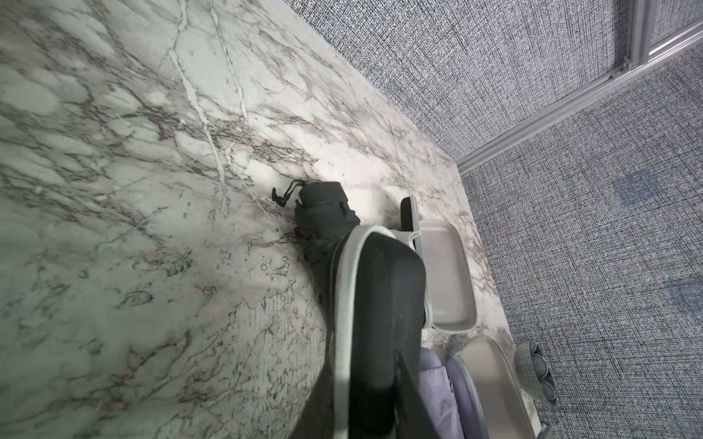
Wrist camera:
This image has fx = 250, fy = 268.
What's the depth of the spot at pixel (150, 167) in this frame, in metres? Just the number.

0.176

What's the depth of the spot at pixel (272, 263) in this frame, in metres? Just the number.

0.219

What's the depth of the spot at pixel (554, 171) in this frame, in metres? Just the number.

0.706

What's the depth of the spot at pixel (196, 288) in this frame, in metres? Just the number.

0.171

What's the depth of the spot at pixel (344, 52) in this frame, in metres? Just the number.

0.503

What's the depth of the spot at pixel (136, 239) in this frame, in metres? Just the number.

0.156

